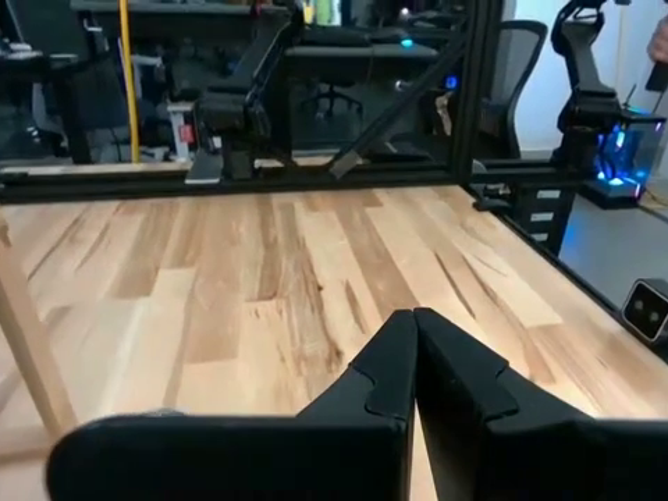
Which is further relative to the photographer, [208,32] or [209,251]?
[208,32]

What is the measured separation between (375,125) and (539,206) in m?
0.32

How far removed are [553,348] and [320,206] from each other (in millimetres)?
382

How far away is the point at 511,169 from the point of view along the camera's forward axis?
0.76 meters

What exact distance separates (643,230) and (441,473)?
270.6 cm

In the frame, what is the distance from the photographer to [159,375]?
363 mm

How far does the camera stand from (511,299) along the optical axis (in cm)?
44.8

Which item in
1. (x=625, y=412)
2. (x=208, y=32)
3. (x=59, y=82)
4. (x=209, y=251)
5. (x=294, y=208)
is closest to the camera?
(x=625, y=412)

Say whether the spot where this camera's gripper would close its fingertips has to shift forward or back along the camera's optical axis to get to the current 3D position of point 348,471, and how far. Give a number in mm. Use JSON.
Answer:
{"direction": "back", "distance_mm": 73}

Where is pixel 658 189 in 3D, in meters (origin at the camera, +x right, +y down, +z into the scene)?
(2.085, -0.389, 2.728)

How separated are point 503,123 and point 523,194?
1.08m

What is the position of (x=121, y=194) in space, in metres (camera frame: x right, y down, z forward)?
(-0.312, -0.083, 0.686)

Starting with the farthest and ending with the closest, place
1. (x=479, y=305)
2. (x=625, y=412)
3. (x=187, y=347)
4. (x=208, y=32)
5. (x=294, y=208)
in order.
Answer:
(x=208, y=32)
(x=294, y=208)
(x=479, y=305)
(x=187, y=347)
(x=625, y=412)

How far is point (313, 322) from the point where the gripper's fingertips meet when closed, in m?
0.32

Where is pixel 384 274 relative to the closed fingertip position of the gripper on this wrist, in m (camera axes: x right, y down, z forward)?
(0.039, 0.007, 0.386)

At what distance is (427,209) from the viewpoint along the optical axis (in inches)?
25.74

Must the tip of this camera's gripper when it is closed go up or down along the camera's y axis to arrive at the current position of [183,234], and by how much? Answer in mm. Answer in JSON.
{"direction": "up", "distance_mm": 40}

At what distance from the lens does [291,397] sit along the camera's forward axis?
1.116ft

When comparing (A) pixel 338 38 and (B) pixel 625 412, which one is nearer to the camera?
(B) pixel 625 412

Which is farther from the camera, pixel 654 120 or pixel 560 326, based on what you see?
pixel 654 120

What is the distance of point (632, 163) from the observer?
2.53 metres

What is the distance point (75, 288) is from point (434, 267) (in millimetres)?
379

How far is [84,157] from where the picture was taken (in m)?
2.02

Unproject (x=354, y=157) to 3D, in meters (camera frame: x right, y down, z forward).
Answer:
(0.033, -0.146, 0.712)

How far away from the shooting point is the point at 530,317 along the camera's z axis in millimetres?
422

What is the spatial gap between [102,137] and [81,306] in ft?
6.63

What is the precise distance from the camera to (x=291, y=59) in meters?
0.96
